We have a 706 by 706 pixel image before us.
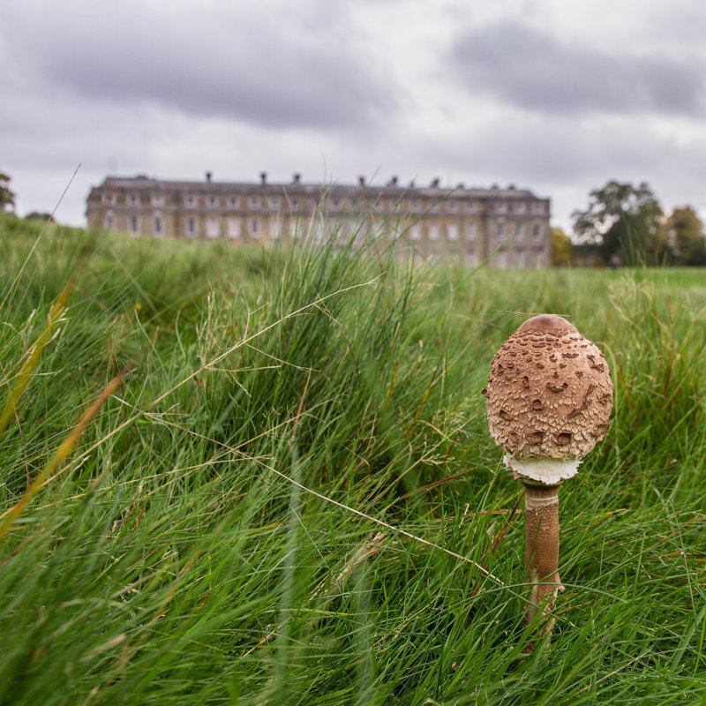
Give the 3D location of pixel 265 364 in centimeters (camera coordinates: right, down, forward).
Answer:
(-27, 3, 179)

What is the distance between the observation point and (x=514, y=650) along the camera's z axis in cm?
108

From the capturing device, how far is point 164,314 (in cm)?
303

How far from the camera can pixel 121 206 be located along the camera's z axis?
2159 inches

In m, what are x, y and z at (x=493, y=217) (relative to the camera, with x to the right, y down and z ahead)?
(14.95, -14.38, 60.81)

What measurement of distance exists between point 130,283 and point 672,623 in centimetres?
242

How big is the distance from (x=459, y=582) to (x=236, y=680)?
544 mm

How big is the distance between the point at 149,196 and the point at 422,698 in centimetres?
6055

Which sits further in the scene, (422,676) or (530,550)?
(530,550)

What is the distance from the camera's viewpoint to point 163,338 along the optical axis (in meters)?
2.75

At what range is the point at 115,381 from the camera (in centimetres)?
79

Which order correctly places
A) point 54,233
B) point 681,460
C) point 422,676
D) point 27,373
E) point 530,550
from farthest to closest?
point 54,233
point 681,460
point 530,550
point 422,676
point 27,373

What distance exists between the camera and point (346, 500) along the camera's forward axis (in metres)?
1.45

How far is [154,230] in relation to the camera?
5778 cm

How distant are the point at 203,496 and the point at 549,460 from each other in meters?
0.77

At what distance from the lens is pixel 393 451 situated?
1708 mm

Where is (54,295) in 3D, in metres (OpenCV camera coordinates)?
(-1.33, -0.26, 2.55)

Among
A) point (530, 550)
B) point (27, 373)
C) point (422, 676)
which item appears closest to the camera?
point (27, 373)

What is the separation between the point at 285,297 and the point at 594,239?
73.4 ft

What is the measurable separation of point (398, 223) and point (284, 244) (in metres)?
1.14

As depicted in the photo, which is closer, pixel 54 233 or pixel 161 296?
pixel 161 296

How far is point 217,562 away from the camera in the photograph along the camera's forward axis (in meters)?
1.15

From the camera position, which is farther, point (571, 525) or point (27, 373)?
point (571, 525)
